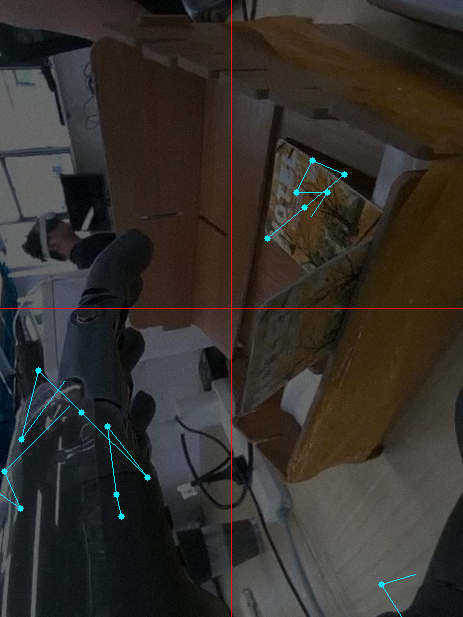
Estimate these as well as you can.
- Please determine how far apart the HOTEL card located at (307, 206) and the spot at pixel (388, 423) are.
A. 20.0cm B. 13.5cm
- B.
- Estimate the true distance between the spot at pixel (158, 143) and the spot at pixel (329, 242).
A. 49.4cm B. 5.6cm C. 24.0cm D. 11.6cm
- D.
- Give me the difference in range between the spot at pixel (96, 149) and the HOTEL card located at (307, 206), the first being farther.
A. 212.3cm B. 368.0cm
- A.
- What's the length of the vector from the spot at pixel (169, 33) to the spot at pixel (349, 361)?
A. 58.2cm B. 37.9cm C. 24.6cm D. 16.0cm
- D.
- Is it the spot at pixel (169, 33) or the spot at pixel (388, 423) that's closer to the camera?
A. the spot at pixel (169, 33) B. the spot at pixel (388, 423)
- A.
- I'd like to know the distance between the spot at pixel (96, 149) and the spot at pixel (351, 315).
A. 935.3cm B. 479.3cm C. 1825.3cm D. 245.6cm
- D.
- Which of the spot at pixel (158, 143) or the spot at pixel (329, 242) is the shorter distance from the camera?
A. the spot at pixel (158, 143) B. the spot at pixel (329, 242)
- B.
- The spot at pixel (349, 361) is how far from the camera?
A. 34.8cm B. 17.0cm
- B.
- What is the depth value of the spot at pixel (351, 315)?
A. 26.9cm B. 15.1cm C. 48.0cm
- B.
